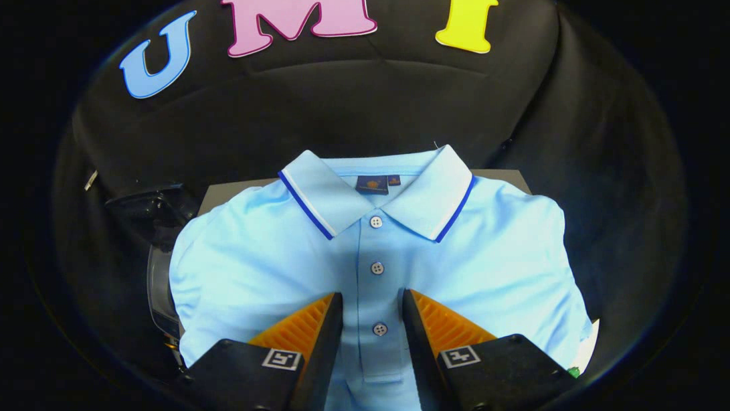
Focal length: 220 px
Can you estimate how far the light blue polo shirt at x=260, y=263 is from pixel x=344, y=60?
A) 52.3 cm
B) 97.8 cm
A) 52.3 cm

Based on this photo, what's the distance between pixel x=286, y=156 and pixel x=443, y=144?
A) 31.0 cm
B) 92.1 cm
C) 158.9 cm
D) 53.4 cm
D) 53.4 cm

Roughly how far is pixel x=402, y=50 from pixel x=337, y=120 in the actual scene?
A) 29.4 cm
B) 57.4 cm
A) 29.4 cm

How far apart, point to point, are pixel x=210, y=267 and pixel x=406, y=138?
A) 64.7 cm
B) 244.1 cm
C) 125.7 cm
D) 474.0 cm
A) 64.7 cm

